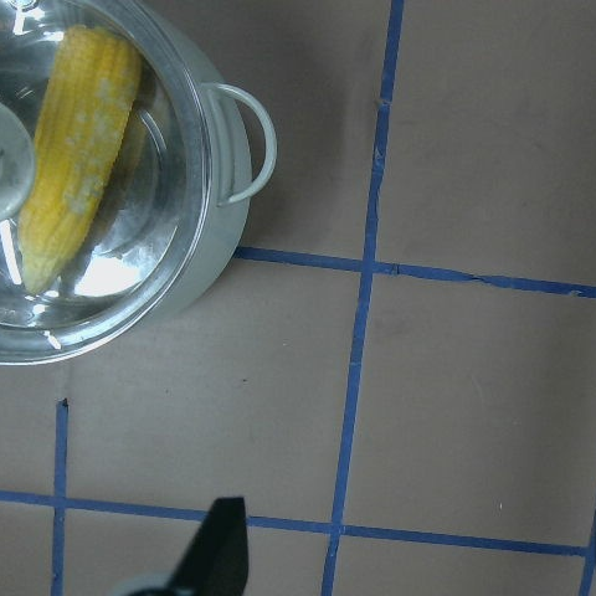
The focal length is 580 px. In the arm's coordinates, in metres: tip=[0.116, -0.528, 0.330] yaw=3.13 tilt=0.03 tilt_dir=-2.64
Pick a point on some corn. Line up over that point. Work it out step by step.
Corn: at (94, 80)
Going straight down, the gripper lands at: (379, 328)
Gap right in the picture ~ -0.182 m
Gap up in the picture ~ 0.180 m
Picture right, in the arm's axes = (cos(yaw), sin(yaw)) = (cos(3.13), sin(3.13)) = (-1.000, 0.012)
Picture up, in the arm's axes = (-sin(yaw), cos(yaw)) = (-0.012, -1.000)
Move = gap right * picture right + gap up * picture up = -0.182 * (-1.000, 0.012) + 0.180 * (-0.012, -1.000) = (0.180, -0.182) m
New position = tip + move = (0.116, -0.528) + (0.180, -0.182) = (0.296, -0.710) m
Length of the move = sqrt(0.180**2 + (-0.182)**2) = 0.256 m
Lined up before moving (within 0.02 m)? 0.256 >= 0.02, so no
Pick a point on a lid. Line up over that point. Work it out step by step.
Lid: at (119, 149)
Going straight down, the gripper lands at: (379, 328)
Gap right in the picture ~ -0.185 m
Gap up in the picture ~ 0.142 m
Picture right, in the arm's axes = (cos(yaw), sin(yaw)) = (cos(3.13), sin(3.13)) = (-1.000, 0.012)
Picture up, in the arm's axes = (-sin(yaw), cos(yaw)) = (-0.012, -1.000)
Move = gap right * picture right + gap up * picture up = -0.185 * (-1.000, 0.012) + 0.142 * (-0.012, -1.000) = (0.183, -0.144) m
New position = tip + move = (0.116, -0.528) + (0.183, -0.144) = (0.299, -0.672) m
Length of the move = sqrt(0.183**2 + (-0.144)**2) = 0.233 m
Lined up before moving (within 0.02 m)? 0.233 >= 0.02, so no
